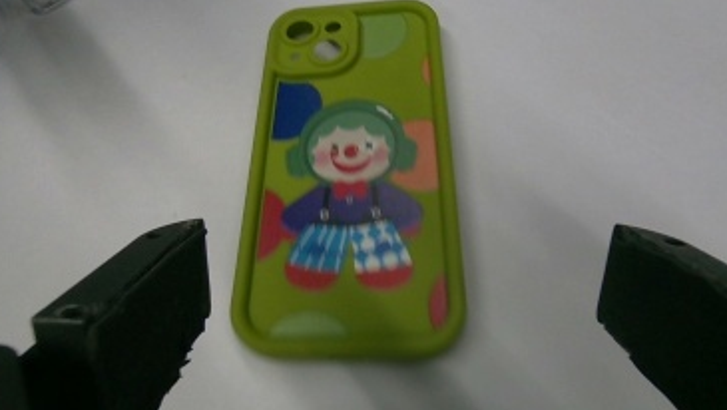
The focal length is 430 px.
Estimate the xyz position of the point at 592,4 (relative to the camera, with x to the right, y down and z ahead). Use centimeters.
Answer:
(10.4, -9.1, 19.5)

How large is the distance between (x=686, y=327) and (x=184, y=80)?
0.21 m

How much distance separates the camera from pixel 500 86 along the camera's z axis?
0.598 feet

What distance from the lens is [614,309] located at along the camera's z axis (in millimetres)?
87

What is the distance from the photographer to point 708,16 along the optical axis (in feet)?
0.61

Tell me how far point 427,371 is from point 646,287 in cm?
7.7

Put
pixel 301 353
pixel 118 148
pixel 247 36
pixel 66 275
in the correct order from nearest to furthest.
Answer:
pixel 301 353
pixel 66 275
pixel 118 148
pixel 247 36

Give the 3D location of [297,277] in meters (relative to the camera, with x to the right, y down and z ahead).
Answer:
(-0.022, 0.024, 0.144)

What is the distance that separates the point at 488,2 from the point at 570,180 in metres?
0.10

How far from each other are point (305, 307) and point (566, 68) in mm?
144

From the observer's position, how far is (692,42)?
18.0 centimetres

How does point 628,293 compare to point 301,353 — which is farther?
point 301,353

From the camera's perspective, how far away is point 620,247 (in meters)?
0.08

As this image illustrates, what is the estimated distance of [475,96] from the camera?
0.596 ft

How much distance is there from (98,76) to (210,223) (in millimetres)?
111

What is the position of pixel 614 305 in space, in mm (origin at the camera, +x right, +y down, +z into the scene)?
(51, 20, 87)

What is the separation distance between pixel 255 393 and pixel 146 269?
89mm

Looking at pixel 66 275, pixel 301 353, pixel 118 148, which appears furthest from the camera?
pixel 118 148

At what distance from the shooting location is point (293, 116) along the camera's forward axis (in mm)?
174

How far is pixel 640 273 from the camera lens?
0.08 m

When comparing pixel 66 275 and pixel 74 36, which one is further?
pixel 74 36

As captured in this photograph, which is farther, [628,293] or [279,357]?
[279,357]

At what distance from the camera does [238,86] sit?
0.657 ft
